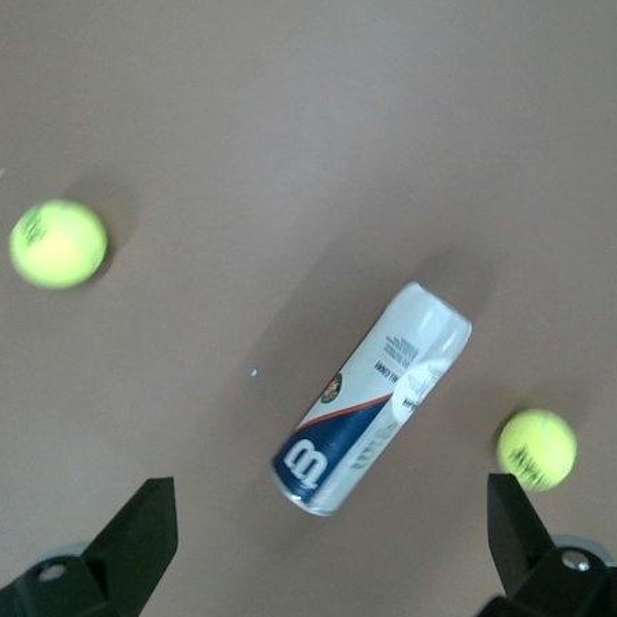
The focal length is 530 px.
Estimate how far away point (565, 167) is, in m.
0.491
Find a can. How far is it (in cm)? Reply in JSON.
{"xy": [420, 335], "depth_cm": 43.9}
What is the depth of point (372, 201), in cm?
48.6
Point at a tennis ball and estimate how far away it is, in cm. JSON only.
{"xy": [58, 241], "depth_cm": 41.8}
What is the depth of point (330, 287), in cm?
49.8
